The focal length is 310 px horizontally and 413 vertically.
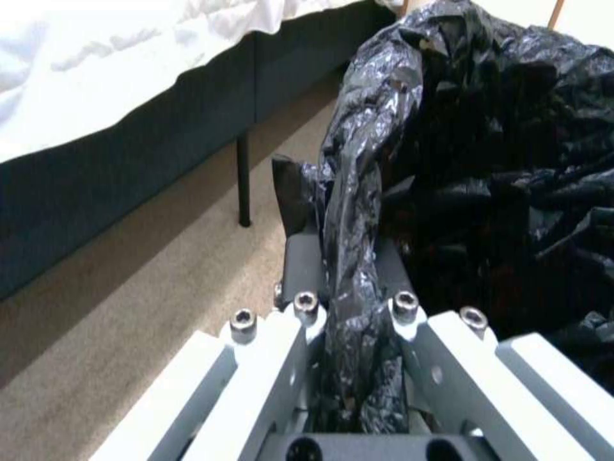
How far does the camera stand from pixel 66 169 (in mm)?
299

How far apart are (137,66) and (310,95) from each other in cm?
99.1

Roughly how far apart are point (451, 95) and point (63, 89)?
10.65 inches

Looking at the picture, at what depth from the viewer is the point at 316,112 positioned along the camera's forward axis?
3.698ft

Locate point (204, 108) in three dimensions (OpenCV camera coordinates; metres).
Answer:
(-0.145, -0.130, 0.445)

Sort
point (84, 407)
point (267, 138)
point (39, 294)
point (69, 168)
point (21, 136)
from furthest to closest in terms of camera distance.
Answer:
1. point (267, 138)
2. point (39, 294)
3. point (84, 407)
4. point (69, 168)
5. point (21, 136)

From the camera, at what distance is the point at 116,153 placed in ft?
1.122

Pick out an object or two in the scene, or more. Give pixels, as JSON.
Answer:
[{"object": "crinkled black bag", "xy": [480, 161]}]

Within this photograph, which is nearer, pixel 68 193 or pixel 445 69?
pixel 445 69

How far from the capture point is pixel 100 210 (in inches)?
13.74

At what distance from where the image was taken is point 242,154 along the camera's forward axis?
63.1 centimetres

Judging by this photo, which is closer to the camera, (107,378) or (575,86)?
(575,86)

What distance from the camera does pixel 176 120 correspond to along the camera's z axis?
0.405m

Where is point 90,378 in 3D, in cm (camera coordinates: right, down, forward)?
(-30.6, 15.8, 44.0)

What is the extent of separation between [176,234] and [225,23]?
376 millimetres

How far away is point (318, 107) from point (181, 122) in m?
0.801

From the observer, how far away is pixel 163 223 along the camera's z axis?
2.161ft

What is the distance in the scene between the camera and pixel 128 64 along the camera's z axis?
10.65 inches
